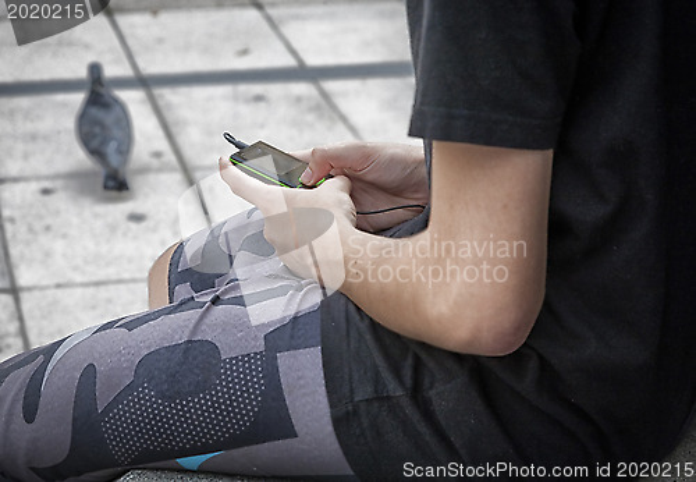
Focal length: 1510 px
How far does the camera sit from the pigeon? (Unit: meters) 3.11
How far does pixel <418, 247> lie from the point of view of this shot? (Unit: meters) 1.63
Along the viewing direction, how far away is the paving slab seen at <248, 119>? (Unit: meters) 3.43
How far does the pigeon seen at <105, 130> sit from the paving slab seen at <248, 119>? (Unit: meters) 0.42
